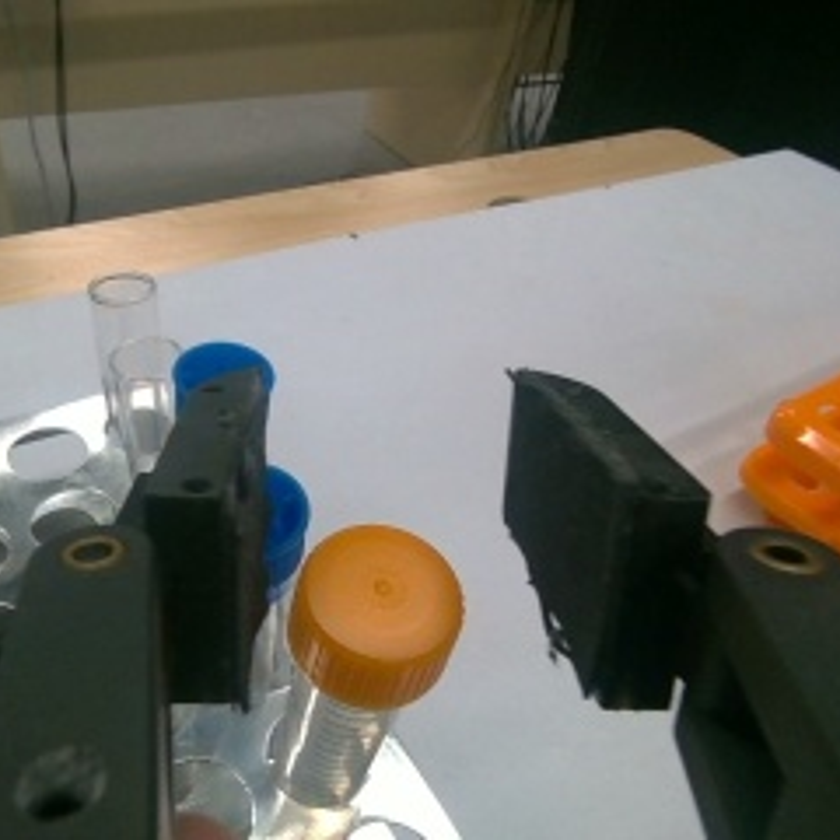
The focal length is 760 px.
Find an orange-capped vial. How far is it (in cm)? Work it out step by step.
Pixel: (376, 607)
Edges: (293, 651), (425, 688)
Apparent span = sqrt((425 - 293)**2 + (688 - 651)**2) = 137 px
True span ~ 1.6 cm
Distance = focal length * true span / apparent span = 760 * 1.6 / 137 = 8.9 cm
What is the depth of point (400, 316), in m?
0.372
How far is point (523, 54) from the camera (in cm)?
173.3
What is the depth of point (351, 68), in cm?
166.4
